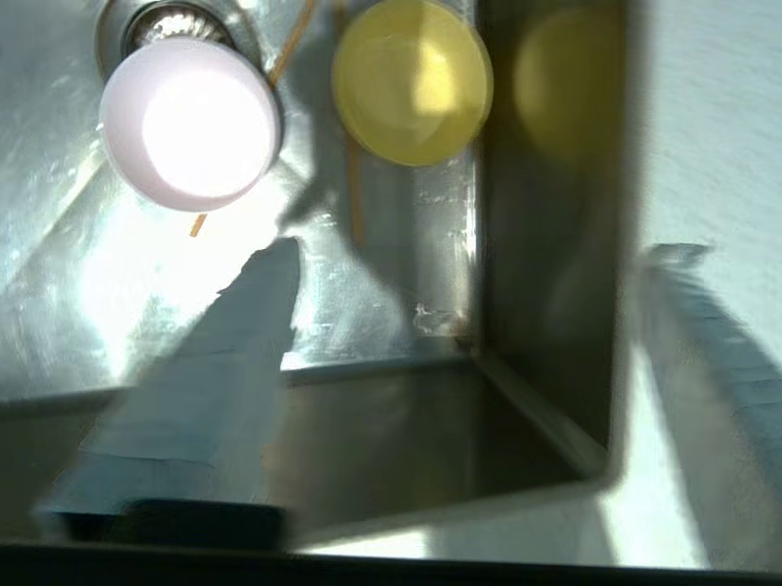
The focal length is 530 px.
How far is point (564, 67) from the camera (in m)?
0.329
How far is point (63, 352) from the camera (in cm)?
41.6
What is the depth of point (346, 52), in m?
0.394
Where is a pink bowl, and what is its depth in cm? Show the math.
Pixel: (189, 122)
Opposite edges: (128, 183), (249, 62)
Apparent size = sqrt((249 - 128)^2 + (183 - 62)^2) = 171 px
Physical size: about 12.4 cm
Distance = focal length * physical size / apparent size = 530 * 12.4 / 171 = 38.4 cm
